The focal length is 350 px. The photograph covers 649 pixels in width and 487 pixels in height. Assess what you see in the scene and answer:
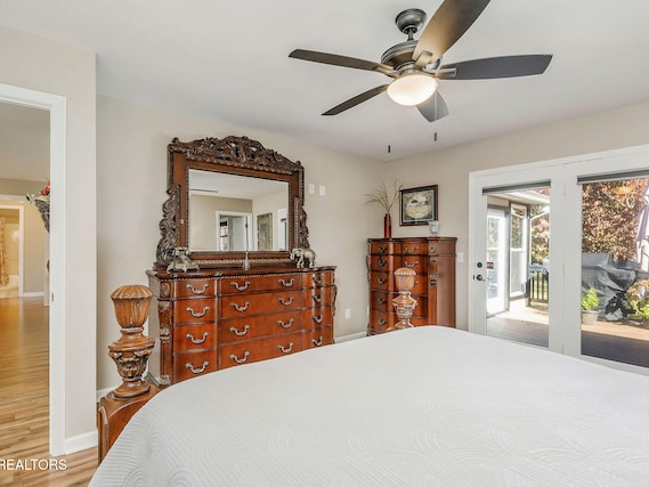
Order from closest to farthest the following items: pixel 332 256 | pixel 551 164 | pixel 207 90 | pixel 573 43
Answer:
pixel 573 43, pixel 207 90, pixel 551 164, pixel 332 256

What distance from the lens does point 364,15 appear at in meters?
1.78

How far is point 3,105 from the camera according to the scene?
316 centimetres

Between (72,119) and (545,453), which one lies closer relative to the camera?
(545,453)

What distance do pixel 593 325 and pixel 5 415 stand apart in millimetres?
4806

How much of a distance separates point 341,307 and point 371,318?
16.6 inches

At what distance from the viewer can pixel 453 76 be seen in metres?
1.75

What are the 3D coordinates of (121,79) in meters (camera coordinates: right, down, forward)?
(-1.45, -1.18, 2.52)

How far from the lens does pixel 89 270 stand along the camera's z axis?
2146 millimetres

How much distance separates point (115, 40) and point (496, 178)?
3.56 metres

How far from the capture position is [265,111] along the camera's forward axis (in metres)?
3.08

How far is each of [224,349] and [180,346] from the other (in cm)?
35

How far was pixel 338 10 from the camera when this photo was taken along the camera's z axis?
1757 mm

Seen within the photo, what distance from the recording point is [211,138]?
10.8ft

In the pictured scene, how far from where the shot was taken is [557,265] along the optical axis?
132 inches

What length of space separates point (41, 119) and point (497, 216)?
4782mm

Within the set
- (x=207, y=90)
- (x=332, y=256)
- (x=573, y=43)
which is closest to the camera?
(x=573, y=43)

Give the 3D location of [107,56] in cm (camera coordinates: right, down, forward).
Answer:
(-136, -118, 222)

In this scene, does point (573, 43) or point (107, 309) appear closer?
point (573, 43)

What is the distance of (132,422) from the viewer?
1.01 m

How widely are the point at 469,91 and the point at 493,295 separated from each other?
87.4 inches

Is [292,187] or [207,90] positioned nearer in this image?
[207,90]

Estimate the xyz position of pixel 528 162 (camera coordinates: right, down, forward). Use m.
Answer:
(2.07, -0.82, 3.52)
